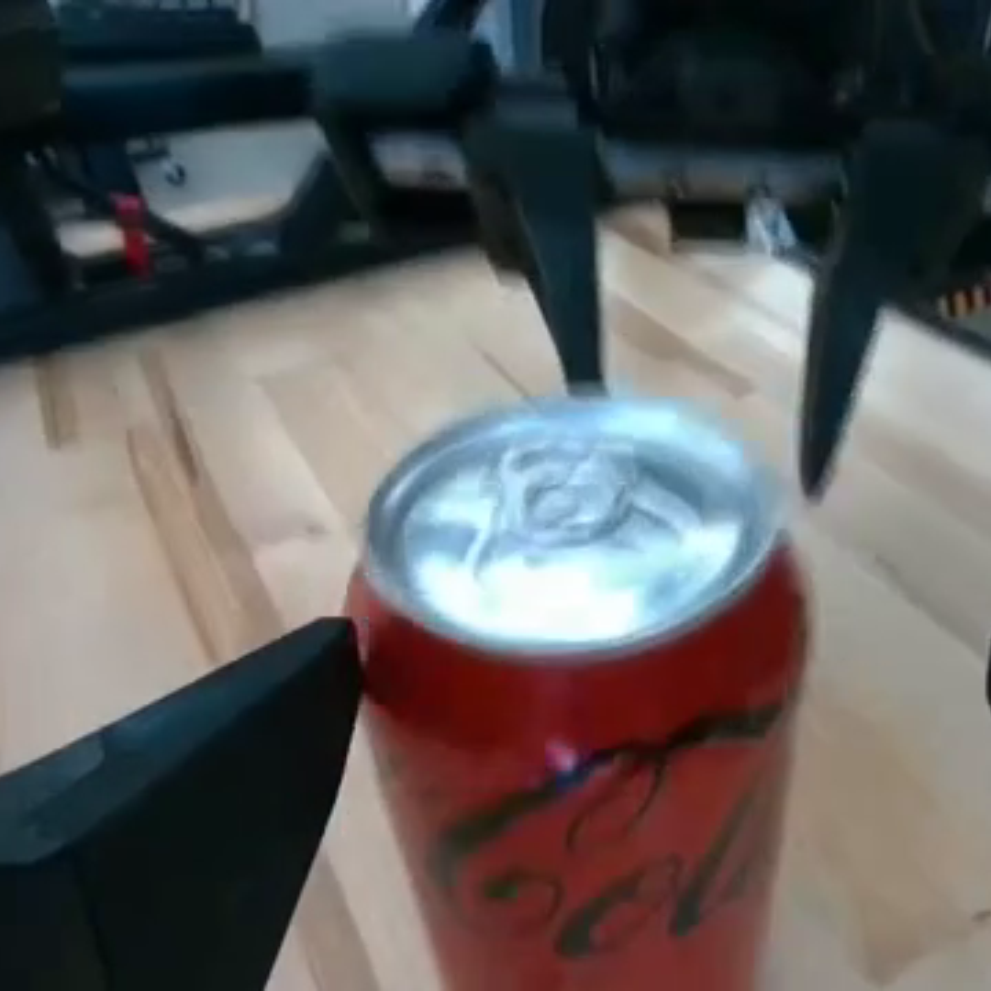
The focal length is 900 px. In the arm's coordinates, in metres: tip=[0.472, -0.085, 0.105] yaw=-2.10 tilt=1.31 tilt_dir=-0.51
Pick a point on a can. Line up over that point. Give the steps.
Can: pixel (576, 692)
Going straight down, the gripper lands at: (679, 660)
Error right in the image ≈ -0.011 m
Error up in the image ≈ -0.012 m
Image right, in the arm's axes = (cos(yaw), sin(yaw)) = (cos(-2.10), sin(-2.10)) = (-0.505, -0.863)
Image up, in the arm's axes = (-sin(yaw), cos(yaw)) = (0.863, -0.505)
Move = error right × image right + error up × image up = -0.011 × (-0.505, -0.863) + (-0.012) × (0.863, -0.505) = (-0.005, 0.016) m
Target = tip + move = (0.472, -0.085) + (-0.005, 0.016) = (0.467, -0.069) m
Length of the move = √((-0.005)² + 0.016²) = 0.017 m
Lined up already (within 0.02 m)? 0.017 < 0.02, so yes
